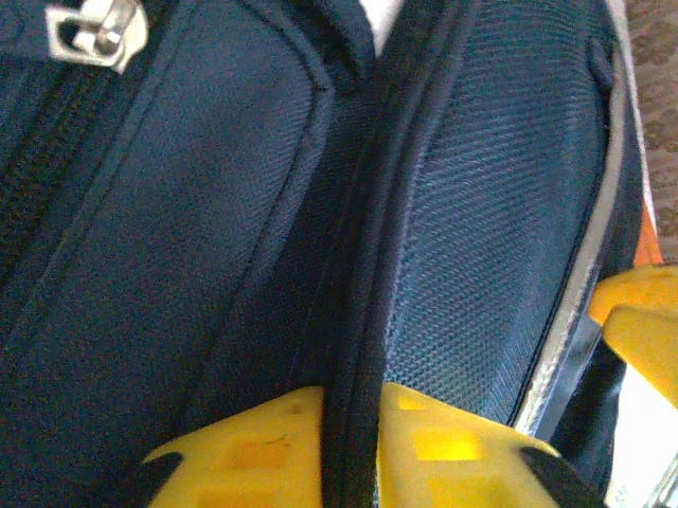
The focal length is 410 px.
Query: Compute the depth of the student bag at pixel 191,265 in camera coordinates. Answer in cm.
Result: 9.0 centimetres
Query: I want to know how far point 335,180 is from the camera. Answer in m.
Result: 0.112 metres
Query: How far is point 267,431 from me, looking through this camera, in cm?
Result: 7.1 centimetres
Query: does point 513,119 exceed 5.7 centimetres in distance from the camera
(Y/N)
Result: Y
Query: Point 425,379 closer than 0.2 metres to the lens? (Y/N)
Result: Y
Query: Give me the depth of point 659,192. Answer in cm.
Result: 65.2 centimetres
